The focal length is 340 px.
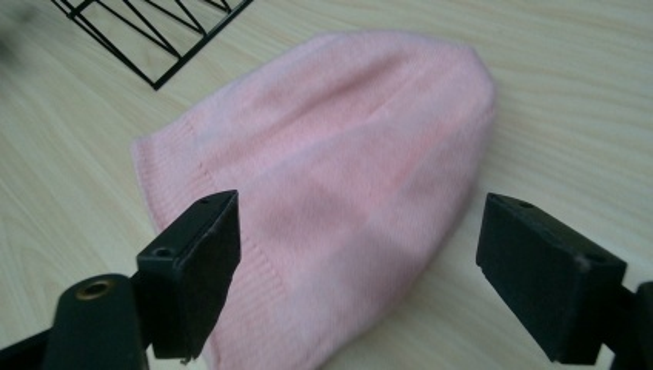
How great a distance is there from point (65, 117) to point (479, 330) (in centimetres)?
36.0

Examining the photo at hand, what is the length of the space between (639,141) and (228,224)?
210 mm

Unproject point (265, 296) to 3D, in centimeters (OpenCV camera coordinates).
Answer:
(-3.1, 5.8, 17.3)

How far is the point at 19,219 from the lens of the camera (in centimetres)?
26.0

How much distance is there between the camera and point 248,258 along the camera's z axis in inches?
7.20

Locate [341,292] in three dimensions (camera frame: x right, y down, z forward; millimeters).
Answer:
(7, 47, 147)

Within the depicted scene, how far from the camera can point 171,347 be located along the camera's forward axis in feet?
0.224

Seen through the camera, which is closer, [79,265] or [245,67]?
[79,265]

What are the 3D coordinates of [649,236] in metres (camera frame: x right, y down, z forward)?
(0.151, 0.024, 0.155)

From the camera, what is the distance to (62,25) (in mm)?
363

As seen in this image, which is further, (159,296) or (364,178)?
(364,178)

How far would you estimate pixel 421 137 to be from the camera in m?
0.167

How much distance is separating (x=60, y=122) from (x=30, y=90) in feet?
0.247

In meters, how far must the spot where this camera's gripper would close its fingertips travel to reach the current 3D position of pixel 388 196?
0.052

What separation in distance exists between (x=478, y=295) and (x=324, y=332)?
0.078m

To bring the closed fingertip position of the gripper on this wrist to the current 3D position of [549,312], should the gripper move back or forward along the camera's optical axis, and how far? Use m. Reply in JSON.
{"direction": "back", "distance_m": 0.041}

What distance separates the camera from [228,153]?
0.204m

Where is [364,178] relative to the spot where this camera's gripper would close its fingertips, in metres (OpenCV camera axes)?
(0.011, -0.010, 0.060)

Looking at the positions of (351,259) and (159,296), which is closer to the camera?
(159,296)

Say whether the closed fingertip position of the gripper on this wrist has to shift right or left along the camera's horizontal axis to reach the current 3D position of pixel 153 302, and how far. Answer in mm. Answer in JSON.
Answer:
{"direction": "left", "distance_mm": 43}

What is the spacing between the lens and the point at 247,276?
18.1 centimetres

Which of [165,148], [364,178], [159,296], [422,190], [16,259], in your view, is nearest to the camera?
[159,296]

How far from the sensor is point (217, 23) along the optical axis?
293 mm

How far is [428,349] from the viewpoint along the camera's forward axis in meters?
0.158

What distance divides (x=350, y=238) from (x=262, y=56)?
178 mm

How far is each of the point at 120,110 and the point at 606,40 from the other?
354 mm

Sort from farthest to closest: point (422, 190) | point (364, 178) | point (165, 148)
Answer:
point (165, 148)
point (364, 178)
point (422, 190)
